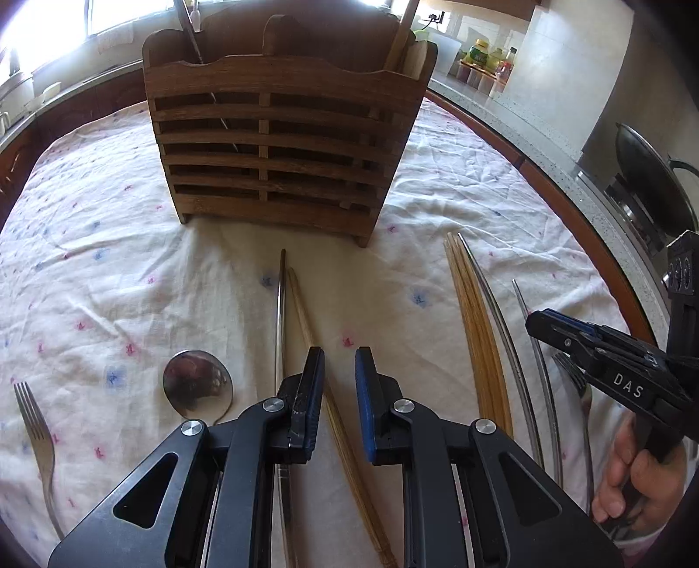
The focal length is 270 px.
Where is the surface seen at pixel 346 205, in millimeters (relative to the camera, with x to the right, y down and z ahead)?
(6, -50, 160)

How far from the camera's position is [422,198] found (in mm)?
229

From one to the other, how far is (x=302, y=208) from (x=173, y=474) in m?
0.152

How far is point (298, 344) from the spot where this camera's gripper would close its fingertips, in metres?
0.021

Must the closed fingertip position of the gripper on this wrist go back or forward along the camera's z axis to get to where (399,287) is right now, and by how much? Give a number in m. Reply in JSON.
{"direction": "forward", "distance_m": 0.039}

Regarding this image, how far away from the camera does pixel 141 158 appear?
0.689ft

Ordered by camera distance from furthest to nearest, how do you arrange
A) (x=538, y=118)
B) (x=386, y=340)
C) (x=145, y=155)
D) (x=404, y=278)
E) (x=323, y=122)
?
1. (x=538, y=118)
2. (x=145, y=155)
3. (x=404, y=278)
4. (x=386, y=340)
5. (x=323, y=122)

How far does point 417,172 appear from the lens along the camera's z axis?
26.0cm

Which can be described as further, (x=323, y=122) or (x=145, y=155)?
(x=145, y=155)

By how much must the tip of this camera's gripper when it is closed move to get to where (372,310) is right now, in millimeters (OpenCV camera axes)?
(21, -21, 26)

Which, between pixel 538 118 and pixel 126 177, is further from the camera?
pixel 538 118

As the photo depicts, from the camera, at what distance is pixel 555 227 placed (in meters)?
0.271

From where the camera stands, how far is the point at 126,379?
104 millimetres

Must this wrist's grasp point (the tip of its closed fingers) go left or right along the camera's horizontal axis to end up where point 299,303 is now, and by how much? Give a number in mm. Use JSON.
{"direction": "left", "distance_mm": 20}

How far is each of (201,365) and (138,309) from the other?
0.202 feet

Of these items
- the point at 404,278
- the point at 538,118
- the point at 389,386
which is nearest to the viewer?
the point at 389,386

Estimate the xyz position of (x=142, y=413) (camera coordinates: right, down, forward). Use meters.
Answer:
(-0.096, 0.063, 0.097)

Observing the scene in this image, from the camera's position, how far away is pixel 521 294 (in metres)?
0.189

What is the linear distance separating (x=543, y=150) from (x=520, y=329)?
44.6 cm

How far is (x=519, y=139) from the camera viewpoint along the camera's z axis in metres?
0.371

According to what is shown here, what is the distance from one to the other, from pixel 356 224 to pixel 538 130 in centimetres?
80.9

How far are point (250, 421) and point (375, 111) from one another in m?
0.136

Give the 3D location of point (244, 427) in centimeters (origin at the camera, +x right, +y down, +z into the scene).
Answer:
(-2.6, 4.0, 6.6)

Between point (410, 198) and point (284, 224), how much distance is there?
118 mm

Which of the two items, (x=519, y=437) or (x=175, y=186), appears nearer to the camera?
(x=519, y=437)

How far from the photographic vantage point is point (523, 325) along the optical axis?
0.171 metres

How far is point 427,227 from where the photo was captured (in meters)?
0.208
